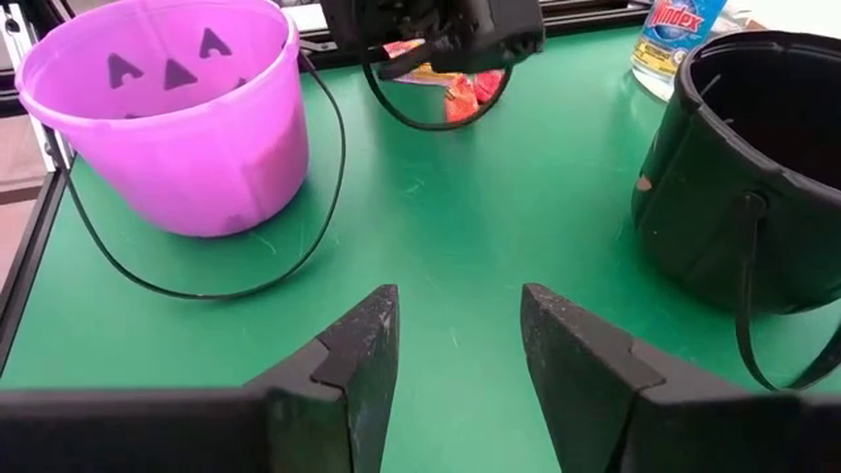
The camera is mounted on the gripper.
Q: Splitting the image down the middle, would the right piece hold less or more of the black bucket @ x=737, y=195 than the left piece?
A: more
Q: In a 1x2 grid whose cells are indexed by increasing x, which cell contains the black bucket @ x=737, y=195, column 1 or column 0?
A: column 1
